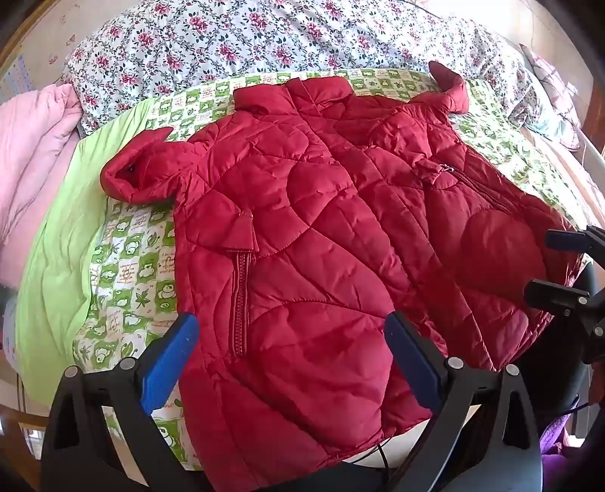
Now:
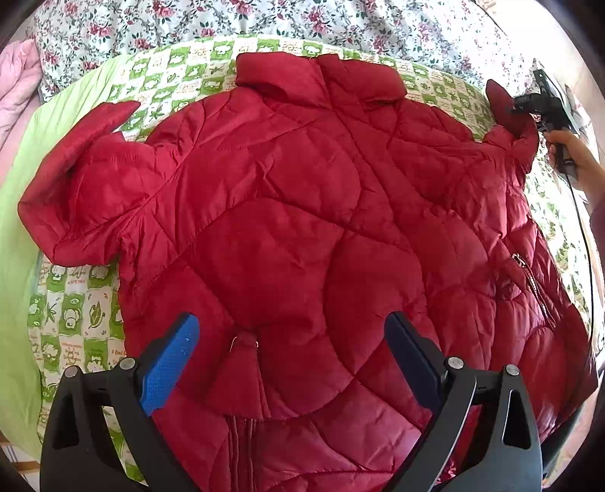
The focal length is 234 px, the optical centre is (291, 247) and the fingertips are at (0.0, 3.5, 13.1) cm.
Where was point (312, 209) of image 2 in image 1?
[279, 155]
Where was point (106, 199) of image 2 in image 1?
[168, 166]
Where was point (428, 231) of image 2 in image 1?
[352, 156]
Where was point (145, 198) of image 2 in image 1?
[191, 164]
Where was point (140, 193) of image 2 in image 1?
[188, 163]
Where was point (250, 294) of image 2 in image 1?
[248, 192]
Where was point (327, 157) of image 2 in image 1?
[288, 134]
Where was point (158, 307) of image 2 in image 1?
[198, 209]
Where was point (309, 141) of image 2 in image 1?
[279, 129]
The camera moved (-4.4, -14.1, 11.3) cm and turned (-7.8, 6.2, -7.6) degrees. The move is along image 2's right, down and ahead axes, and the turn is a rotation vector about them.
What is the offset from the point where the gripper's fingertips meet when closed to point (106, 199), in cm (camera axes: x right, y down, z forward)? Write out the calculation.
In image 1: (168, 166)
Lens distortion: too large to triangulate
Depth ≈ 13.9 cm
Right of the camera ≈ -14.6 cm
Down from the camera ≈ -3.8 cm
From the fingertips = (right, down, depth) − fingertips = (-14.6, -3.8, 13.9) − (0.0, 3.5, 13.1) = (-14.6, -7.3, 0.8) cm
Is that point where the fingertips would close? no
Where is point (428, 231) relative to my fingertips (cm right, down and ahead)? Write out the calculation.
In image 1: (352, 156)
Lens distortion: too large to triangulate
Depth ≈ 17.4 cm
Right of the camera ≈ 11.6 cm
Down from the camera ≈ -1.4 cm
From the fingertips = (right, down, depth) − fingertips = (11.6, -1.4, 17.4) − (0.0, 3.5, 13.1) = (11.6, -4.9, 4.3) cm
Is that point where the fingertips would close? no
